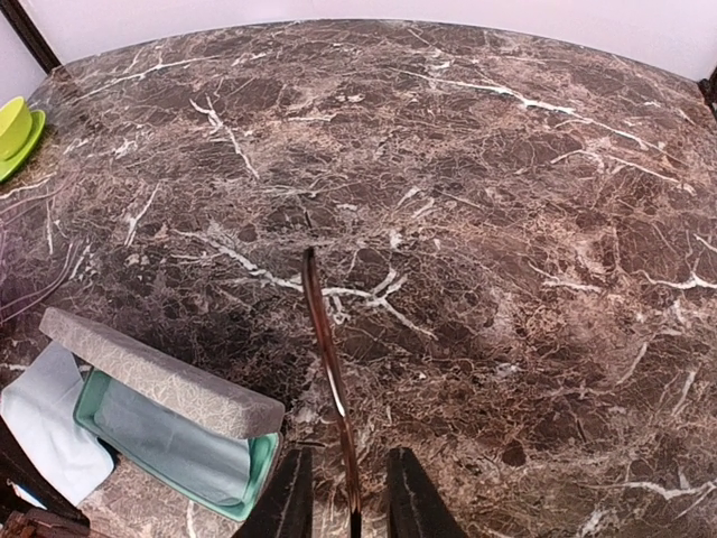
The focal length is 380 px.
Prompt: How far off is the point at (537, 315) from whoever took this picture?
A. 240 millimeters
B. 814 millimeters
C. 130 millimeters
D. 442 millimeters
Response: A

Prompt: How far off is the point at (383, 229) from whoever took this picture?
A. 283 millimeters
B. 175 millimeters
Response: A

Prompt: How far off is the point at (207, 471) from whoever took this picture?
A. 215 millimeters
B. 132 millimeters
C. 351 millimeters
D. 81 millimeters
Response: A

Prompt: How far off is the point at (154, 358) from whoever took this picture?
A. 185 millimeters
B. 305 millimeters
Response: A

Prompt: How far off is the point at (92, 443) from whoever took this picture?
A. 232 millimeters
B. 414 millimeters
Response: A

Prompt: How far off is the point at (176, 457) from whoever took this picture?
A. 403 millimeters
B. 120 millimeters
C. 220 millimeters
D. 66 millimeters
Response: C

